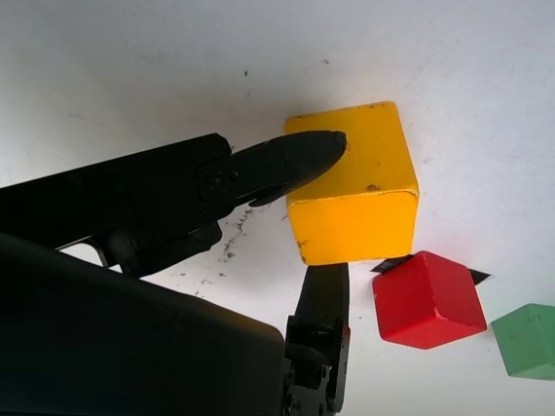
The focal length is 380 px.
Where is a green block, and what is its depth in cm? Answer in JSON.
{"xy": [523, 331], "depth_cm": 31.8}
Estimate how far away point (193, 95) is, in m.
0.16
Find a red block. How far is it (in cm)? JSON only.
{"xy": [428, 307], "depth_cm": 23.1}
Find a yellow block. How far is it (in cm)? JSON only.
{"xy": [354, 213], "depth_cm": 13.7}
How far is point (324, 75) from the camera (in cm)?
15.4
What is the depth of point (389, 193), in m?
0.13
